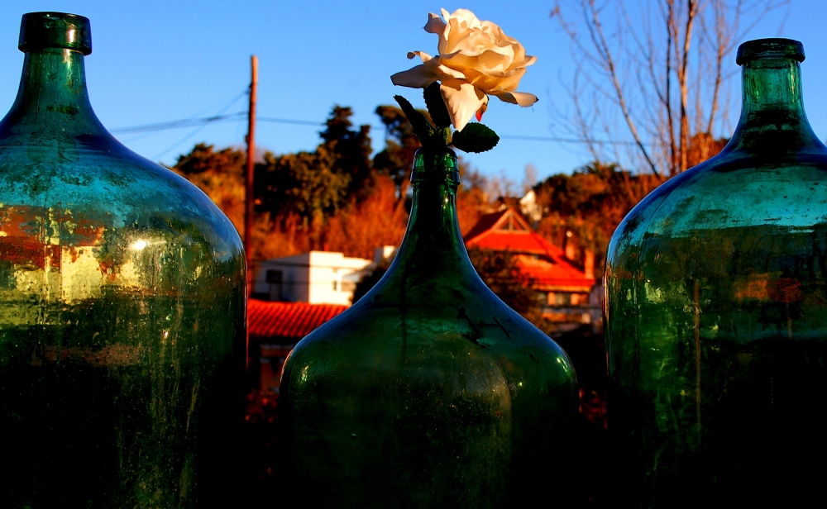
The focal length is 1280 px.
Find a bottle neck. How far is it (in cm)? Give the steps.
Location: (435, 218)
Edge pixels: (433, 152), (437, 276)
Apparent span = sqrt((437 - 433)^2 + (276 - 152)^2) = 124 px
Actual span: about 11.5 cm
Depth = focal length * actual span / apparent span = 1280 * 11.5 / 124 = 118.7 cm
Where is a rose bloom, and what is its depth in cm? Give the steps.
Location: (470, 65)
Edge pixels: (410, 52), (536, 97)
Apparent span = sqrt((536 - 410)^2 + (97 - 52)^2) = 134 px
Actual span: about 12.2 cm
Depth = focal length * actual span / apparent span = 1280 * 12.2 / 134 = 116.5 cm
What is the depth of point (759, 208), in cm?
114.8
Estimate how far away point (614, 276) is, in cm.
119.2
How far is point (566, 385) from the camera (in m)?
1.171
